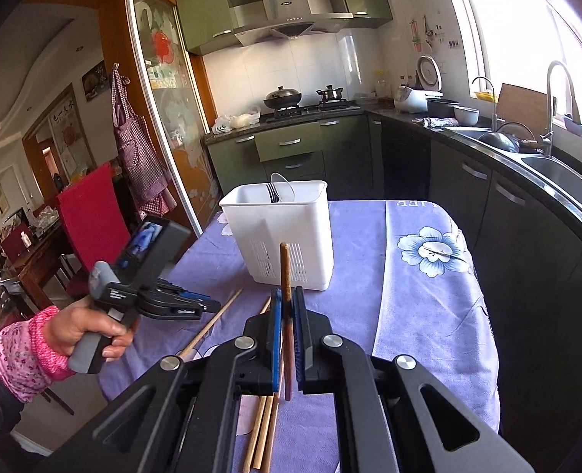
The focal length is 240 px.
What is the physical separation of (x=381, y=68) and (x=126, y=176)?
2.39m

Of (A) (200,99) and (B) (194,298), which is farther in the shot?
(A) (200,99)

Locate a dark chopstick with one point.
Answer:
[286, 278]

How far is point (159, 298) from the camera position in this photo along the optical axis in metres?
0.20

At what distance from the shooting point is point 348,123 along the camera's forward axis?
160.6 centimetres

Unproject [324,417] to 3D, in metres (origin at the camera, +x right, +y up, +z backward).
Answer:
(0.038, -0.196, -0.200)

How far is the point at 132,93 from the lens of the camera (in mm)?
940

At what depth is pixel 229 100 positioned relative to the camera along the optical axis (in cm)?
194.0

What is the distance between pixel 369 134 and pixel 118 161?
2.53 meters

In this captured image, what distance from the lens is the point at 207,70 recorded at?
175.2 centimetres

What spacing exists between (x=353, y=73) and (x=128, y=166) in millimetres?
2072

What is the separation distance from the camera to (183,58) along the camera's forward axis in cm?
134.8

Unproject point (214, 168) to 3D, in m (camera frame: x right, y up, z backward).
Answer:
(-0.613, 0.554, -1.793)

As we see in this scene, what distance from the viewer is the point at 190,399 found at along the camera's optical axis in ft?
0.19

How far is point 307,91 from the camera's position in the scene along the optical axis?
1.94m

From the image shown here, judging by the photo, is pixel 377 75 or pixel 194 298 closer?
pixel 194 298

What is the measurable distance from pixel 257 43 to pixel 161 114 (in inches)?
50.29

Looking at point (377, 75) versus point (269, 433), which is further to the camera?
point (377, 75)
